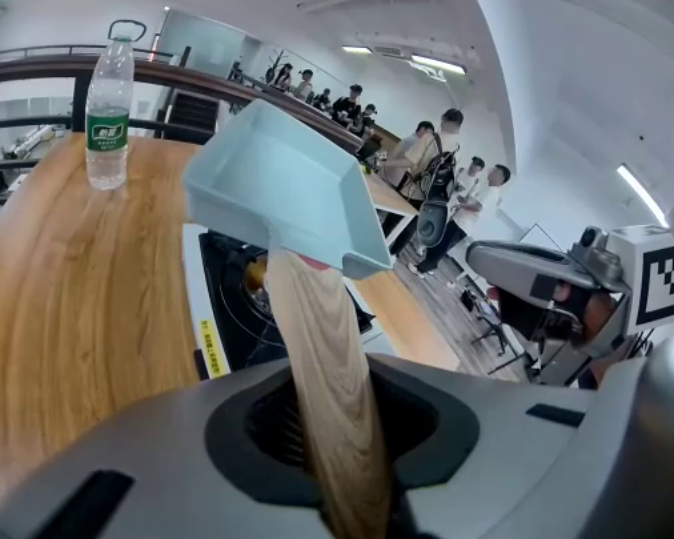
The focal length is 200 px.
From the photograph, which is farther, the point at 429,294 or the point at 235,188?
the point at 429,294

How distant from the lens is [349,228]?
0.682 feet

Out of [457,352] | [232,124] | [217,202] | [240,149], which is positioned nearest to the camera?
[217,202]

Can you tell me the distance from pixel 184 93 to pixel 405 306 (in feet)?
21.003

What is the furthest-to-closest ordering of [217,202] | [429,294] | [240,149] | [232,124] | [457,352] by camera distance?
[429,294]
[457,352]
[240,149]
[232,124]
[217,202]

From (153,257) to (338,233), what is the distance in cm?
31.7

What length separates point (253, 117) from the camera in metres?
0.176

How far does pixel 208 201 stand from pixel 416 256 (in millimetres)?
3242

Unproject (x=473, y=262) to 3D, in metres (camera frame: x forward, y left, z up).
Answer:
(0.158, -0.119, 0.005)

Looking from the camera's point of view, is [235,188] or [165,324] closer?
[235,188]

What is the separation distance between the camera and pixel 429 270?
2.681 meters

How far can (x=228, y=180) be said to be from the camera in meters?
0.144

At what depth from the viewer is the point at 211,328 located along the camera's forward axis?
19.0 centimetres

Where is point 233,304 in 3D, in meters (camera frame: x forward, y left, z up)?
(0.221, 0.121, -0.042)

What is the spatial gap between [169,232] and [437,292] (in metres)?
2.912

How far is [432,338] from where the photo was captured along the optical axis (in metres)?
0.519

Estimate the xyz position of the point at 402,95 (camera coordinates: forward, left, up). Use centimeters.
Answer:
(382.0, -166.4, 426.7)

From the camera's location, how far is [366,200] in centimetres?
20.8

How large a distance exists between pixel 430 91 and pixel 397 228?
4.342 m

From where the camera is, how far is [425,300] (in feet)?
7.593

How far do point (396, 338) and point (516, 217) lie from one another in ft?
13.512

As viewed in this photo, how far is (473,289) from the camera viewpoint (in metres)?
3.420

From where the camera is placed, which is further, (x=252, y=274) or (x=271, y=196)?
(x=252, y=274)
